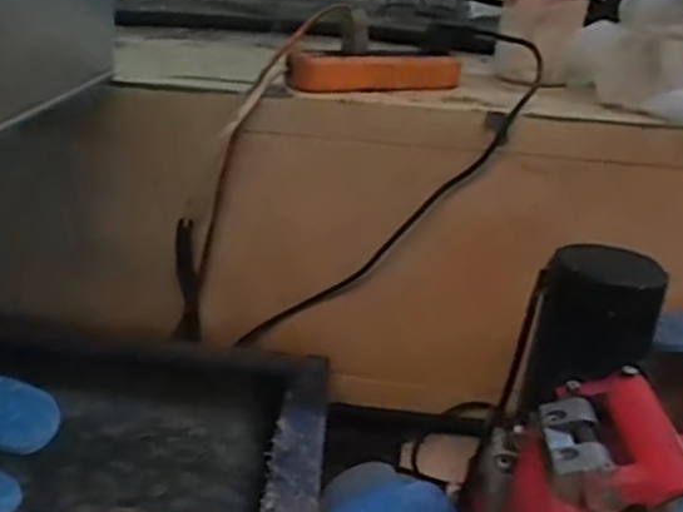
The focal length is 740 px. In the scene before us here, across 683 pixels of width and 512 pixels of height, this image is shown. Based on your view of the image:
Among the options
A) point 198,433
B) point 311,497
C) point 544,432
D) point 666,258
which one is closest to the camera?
point 544,432

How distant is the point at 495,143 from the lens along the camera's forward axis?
68.5cm

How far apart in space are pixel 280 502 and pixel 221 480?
0.061 meters

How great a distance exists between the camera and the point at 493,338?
0.796 meters

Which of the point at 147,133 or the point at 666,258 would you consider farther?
the point at 666,258

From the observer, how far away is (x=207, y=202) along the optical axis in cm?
70.6

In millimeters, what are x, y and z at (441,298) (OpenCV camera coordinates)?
(109, 47, 814)

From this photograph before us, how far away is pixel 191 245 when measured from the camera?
2.389 feet

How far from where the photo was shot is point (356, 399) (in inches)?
34.60

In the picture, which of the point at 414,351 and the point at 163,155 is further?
the point at 414,351

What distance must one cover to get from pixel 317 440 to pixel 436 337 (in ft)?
0.759

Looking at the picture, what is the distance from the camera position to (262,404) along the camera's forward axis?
0.696 metres

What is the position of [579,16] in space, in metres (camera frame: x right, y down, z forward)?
(0.238, -0.240, 0.765)

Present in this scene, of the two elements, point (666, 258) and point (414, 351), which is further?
point (414, 351)

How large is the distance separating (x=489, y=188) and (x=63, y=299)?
1.459ft

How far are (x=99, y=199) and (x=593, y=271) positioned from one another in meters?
0.454

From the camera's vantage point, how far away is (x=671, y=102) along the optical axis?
0.678 meters

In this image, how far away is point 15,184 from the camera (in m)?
0.699

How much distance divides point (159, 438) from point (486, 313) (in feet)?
1.188

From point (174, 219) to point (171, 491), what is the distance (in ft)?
0.856

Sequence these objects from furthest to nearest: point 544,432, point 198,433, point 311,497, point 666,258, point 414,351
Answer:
point 414,351 > point 666,258 > point 198,433 > point 311,497 > point 544,432

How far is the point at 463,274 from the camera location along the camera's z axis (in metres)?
0.794

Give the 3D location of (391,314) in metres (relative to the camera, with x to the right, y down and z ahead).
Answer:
(0.057, 0.067, 0.847)
